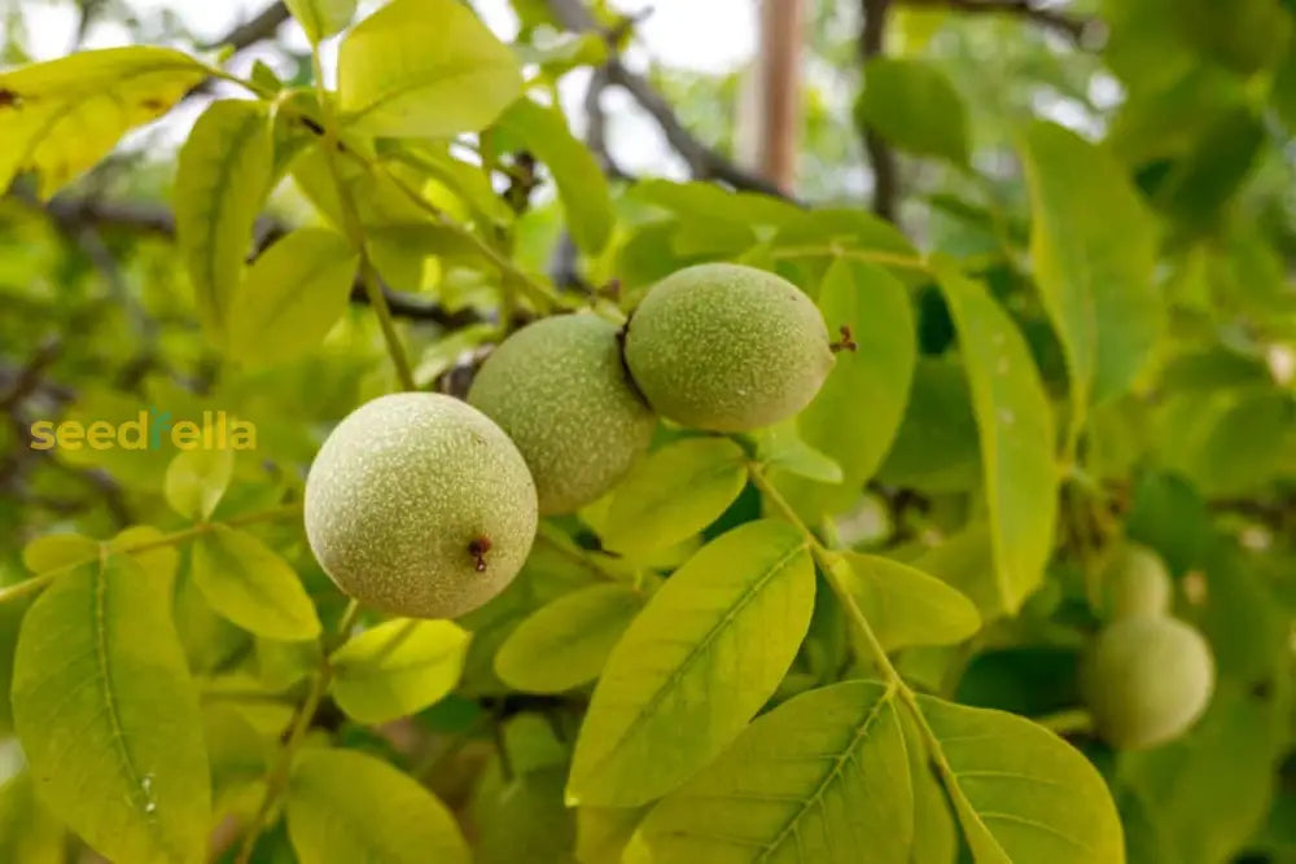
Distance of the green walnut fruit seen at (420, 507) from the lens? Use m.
The green walnut fruit seen at (420, 507) is at a depth of 0.302 m.
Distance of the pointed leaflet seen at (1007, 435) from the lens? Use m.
The pointed leaflet seen at (1007, 435) is at a depth of 0.374 m.
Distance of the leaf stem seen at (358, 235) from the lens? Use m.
The leaf stem seen at (358, 235) is at a depth of 0.355 m.
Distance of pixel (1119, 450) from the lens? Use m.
Pixel (1119, 450) is at a depth of 0.494 m.
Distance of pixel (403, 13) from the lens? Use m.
Pixel (403, 13) is at a depth of 0.330 m.
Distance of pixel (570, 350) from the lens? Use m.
Pixel (570, 350) is at a depth of 0.340 m.
